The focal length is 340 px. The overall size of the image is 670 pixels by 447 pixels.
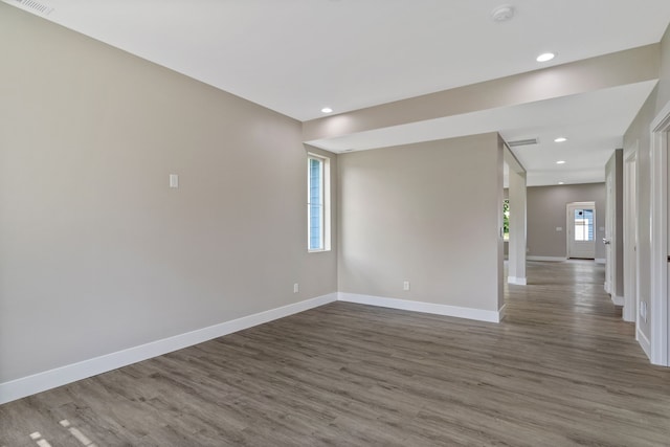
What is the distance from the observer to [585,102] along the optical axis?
329 cm

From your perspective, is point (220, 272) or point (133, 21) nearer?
point (133, 21)

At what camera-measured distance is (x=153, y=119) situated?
3246mm

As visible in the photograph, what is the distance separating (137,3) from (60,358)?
9.01 ft

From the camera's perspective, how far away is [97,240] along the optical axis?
2.85 m

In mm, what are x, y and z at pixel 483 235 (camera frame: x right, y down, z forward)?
(1992, 155, 4516)

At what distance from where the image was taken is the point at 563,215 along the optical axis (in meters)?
11.5

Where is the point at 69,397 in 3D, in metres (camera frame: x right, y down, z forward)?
(-1.95, 1.28, 2.47)

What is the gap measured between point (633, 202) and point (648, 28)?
7.99 feet

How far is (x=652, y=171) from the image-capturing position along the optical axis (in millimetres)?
2990

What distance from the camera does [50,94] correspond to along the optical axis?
8.57 feet

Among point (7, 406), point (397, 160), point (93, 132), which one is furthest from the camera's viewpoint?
point (397, 160)

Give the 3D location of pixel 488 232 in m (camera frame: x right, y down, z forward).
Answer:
(2.05, 0.13, 4.48)

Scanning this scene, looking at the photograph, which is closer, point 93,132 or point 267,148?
point 93,132

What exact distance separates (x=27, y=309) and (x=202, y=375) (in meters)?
1.37

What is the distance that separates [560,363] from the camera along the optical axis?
122 inches

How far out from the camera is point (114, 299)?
295cm

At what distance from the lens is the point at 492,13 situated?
2.42 metres

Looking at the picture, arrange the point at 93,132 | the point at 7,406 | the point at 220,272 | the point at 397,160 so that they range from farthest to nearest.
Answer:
the point at 397,160 > the point at 220,272 > the point at 93,132 > the point at 7,406

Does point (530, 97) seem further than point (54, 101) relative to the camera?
Yes

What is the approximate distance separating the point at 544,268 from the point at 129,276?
1034 cm

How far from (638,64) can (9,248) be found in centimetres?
518

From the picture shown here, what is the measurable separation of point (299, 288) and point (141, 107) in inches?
121
